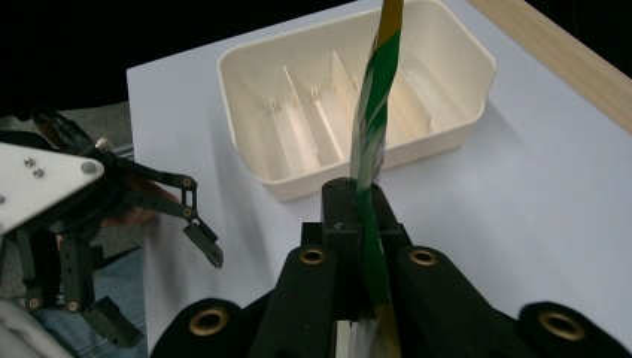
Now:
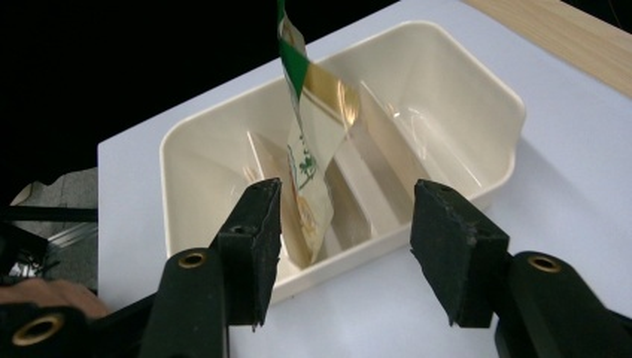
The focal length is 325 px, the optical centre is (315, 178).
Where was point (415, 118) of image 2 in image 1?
[412, 79]
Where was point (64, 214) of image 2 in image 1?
hidden
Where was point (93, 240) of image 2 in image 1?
hidden
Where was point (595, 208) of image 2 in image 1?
[533, 153]
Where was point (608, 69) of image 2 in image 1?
[558, 64]
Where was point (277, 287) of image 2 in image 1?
[306, 176]
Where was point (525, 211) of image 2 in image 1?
[485, 151]
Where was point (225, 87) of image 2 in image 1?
[250, 36]
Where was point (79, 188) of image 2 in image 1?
hidden
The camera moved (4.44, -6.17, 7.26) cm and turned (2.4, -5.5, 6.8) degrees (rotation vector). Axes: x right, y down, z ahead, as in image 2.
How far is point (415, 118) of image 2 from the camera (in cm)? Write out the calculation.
In image 1: (412, 79)
Lens distortion: small
Corrected for the turn = (412, 79) rotated by (-2.4, 5.5, -6.8) degrees = (433, 78)
Shift in y = 78 - 118 = -40 px
Pixels from centre = 78 - 178 = -100 px
Depth = (focal length · move down - pixels from centre · move ahead) / shift = (325 · (-6.17) - (-100) · 7.26) / (-40) = (-2005.25 - (-726)) / (-40) = -1279.25 / (-40) = 32.0 cm
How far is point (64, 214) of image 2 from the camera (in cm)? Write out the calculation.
In image 1: hidden, so can't triangulate
Estimated depth ≈ 116.2 cm
